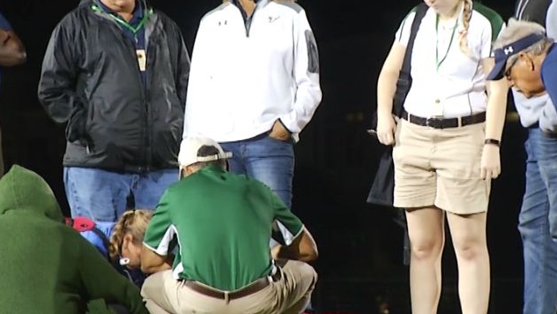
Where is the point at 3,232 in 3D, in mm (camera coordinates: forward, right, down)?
(12815, -1059, 291)

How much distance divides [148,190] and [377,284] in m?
14.3

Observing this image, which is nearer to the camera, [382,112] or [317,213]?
[382,112]

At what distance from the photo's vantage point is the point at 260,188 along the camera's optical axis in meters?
13.6

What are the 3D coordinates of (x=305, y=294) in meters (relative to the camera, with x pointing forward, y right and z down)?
(13.82, 0.11, 0.57)

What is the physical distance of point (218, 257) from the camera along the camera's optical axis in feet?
43.7

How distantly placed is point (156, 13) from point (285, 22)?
806 millimetres

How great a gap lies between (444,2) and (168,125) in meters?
1.52

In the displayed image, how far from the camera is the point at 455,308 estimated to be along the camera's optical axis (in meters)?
30.2

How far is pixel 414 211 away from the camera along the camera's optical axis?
15157 millimetres

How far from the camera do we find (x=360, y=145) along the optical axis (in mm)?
45648

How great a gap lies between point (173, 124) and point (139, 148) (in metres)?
0.27

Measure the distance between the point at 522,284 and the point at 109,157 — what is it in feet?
52.5

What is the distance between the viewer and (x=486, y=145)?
48.4ft

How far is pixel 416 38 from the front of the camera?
15216 mm

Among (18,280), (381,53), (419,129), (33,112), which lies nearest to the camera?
(18,280)

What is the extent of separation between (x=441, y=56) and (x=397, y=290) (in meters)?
15.0

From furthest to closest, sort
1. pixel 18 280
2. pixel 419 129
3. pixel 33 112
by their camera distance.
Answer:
1. pixel 33 112
2. pixel 419 129
3. pixel 18 280

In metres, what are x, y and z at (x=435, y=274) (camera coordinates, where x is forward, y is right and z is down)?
(15.18, 0.72, 0.54)

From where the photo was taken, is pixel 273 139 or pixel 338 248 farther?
pixel 338 248

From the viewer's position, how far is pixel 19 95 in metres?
39.0

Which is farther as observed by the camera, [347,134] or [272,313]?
[347,134]

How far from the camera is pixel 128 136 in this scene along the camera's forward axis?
15.4 metres
